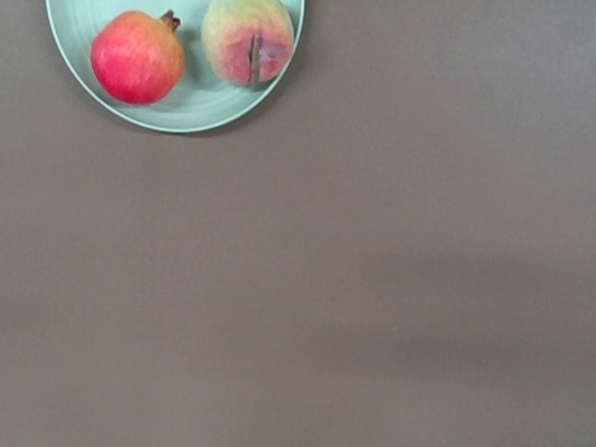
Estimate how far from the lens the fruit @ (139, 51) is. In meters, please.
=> The depth is 0.486 meters.
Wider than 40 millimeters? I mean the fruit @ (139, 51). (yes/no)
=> yes
